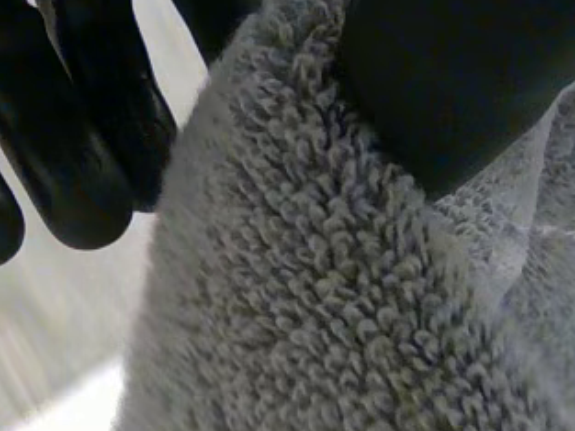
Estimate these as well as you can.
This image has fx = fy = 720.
Let me know the depth of the spot at pixel (41, 420). No need to be exact.
60 centimetres
I want to know how far the spot at pixel (94, 327) is from the camera. No need to be exact.
66 centimetres
Say how much deeper the spot at pixel (153, 11) sits than the spot at pixel (90, 420). No need to be exact.
20 centimetres
What's the distance to the spot at pixel (175, 22) from the camera position? No need to be exact.
75 centimetres
